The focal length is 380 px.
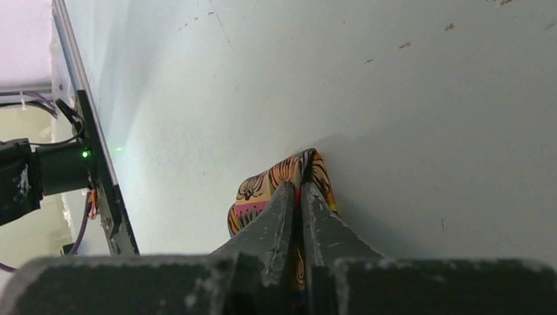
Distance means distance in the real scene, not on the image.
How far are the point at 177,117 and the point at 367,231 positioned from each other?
17.6 cm

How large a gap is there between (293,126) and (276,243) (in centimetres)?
8.7

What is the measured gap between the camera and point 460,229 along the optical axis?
0.357 feet

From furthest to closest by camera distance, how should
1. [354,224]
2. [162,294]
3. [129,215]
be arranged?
[129,215], [354,224], [162,294]

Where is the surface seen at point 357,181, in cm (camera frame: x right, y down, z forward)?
(3.0, 0.9, 14.0)

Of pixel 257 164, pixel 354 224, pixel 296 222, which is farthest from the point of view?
pixel 257 164

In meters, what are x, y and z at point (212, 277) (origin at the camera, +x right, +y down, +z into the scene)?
(-0.006, 0.010, 0.033)

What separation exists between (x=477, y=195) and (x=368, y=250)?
0.045m

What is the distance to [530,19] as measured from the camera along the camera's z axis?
0.084m

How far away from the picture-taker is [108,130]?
0.447 meters

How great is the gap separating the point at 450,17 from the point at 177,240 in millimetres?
273

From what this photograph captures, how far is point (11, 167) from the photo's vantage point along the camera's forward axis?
421mm

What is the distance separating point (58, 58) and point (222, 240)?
0.586 m

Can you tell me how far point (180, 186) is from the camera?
28.9cm

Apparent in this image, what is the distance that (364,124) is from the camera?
5.18 inches

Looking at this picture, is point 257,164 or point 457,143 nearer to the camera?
point 457,143

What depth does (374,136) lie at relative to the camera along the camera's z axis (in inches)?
5.09

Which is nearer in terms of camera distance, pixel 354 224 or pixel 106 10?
pixel 354 224

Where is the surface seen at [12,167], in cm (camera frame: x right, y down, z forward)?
(-28.9, 1.0, 42.2)

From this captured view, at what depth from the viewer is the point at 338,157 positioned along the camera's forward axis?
146mm

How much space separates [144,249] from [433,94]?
0.370 m

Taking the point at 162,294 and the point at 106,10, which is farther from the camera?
the point at 106,10

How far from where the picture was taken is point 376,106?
0.126 meters
